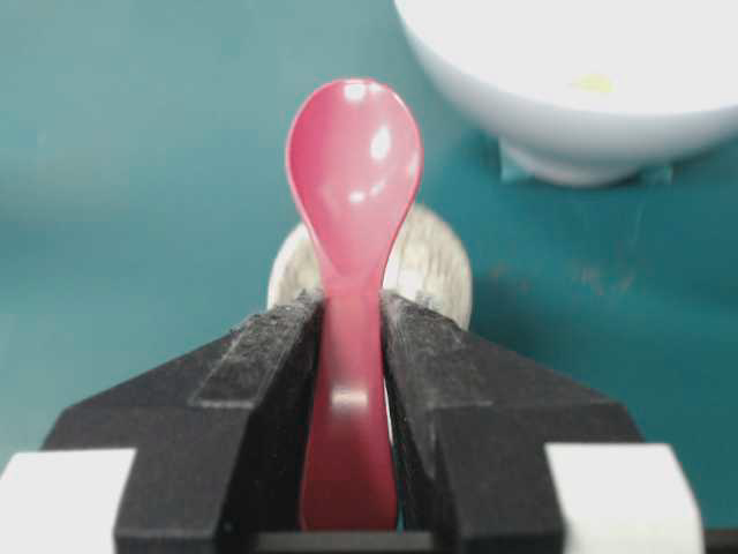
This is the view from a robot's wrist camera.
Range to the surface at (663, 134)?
22.5 cm.
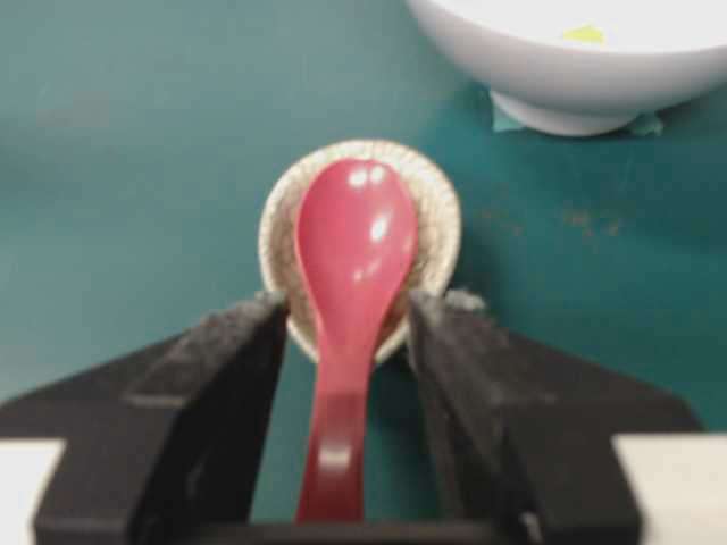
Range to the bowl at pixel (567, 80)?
22.8 cm.
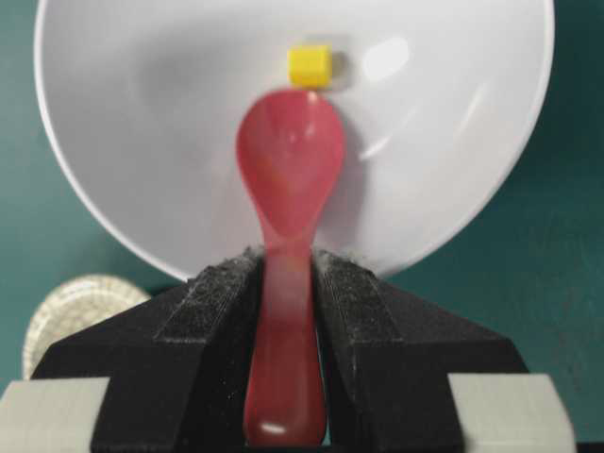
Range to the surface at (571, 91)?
22.9 cm.
